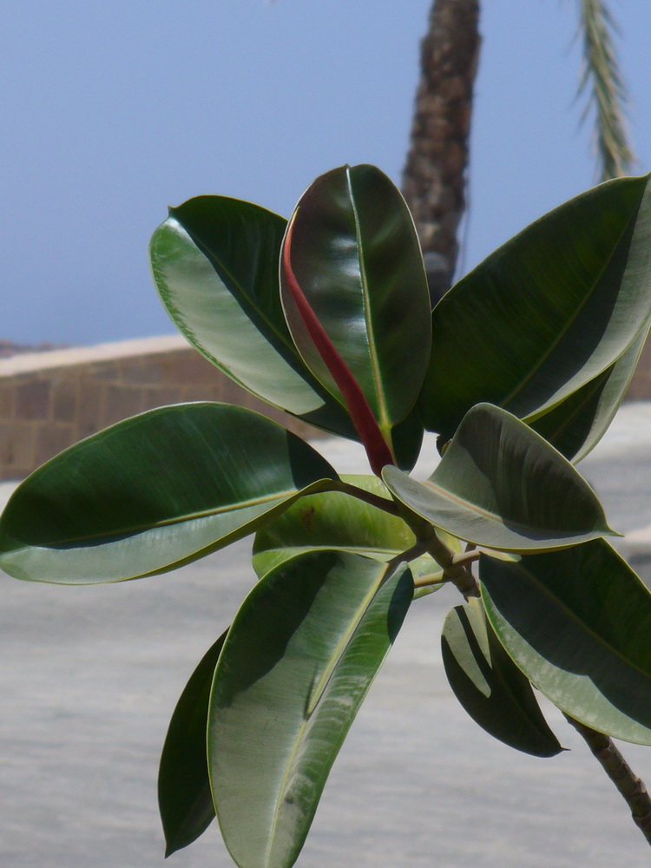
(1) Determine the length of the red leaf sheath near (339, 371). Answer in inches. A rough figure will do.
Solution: around 6in
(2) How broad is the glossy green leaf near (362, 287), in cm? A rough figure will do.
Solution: I'd say 9cm.
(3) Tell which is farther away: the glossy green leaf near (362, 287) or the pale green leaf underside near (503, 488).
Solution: I'd go with the glossy green leaf.
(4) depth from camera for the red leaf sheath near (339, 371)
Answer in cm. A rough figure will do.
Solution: 81cm from the camera.
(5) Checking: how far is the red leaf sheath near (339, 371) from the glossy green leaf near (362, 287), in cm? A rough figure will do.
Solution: It's about 8cm.
